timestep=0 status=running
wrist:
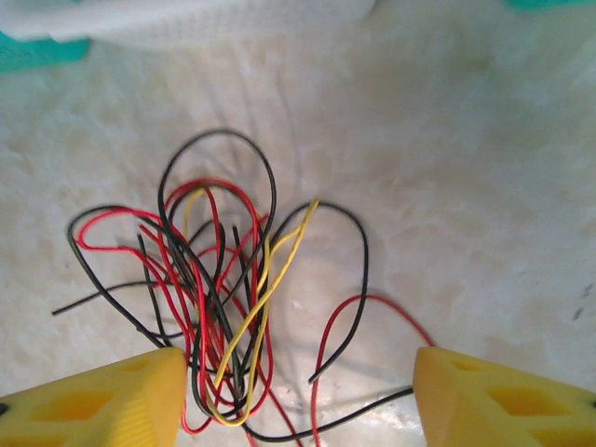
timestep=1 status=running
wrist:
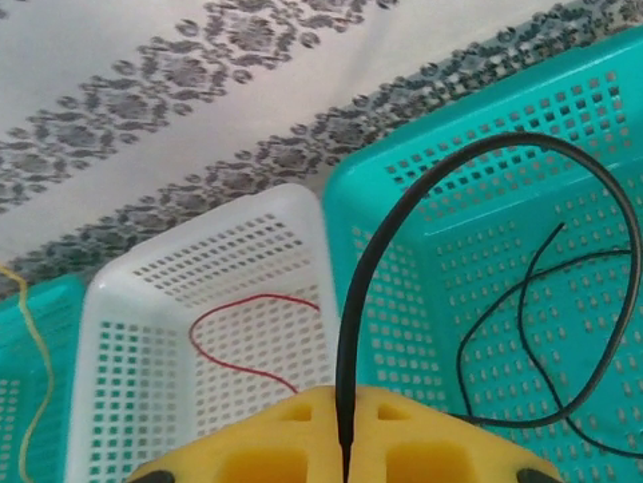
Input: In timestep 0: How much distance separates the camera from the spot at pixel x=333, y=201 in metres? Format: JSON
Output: {"answer_m": 0.250}
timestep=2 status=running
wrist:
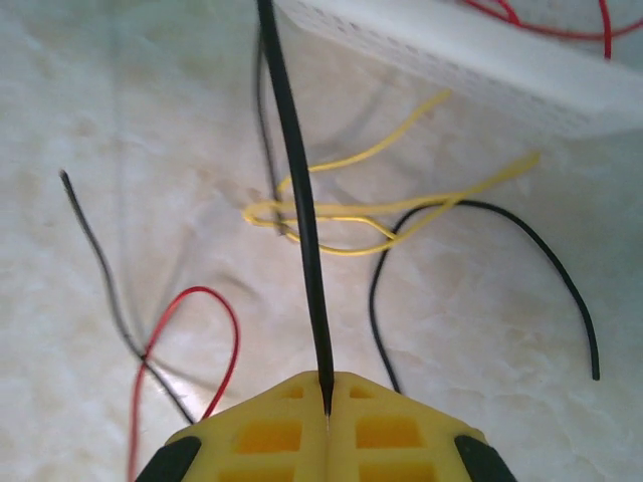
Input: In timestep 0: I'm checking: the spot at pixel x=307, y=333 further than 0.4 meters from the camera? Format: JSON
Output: {"answer": false}
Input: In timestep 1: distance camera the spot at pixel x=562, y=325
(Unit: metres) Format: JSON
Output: {"answer_m": 0.372}
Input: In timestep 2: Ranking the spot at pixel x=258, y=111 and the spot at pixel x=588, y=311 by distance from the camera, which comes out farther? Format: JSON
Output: {"answer": "spot at pixel x=258, y=111"}
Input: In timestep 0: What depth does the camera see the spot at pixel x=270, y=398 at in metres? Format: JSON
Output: {"answer_m": 0.259}
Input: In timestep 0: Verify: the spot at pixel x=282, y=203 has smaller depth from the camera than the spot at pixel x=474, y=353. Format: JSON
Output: {"answer": false}
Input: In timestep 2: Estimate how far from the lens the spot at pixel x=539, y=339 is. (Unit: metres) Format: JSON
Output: {"answer_m": 0.211}
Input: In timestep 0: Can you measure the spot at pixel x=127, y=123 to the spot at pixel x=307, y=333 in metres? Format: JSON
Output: {"answer_m": 0.238}
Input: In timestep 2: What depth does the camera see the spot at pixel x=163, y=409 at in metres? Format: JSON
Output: {"answer_m": 0.235}
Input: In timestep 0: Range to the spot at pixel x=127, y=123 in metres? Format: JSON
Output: {"answer_m": 0.321}
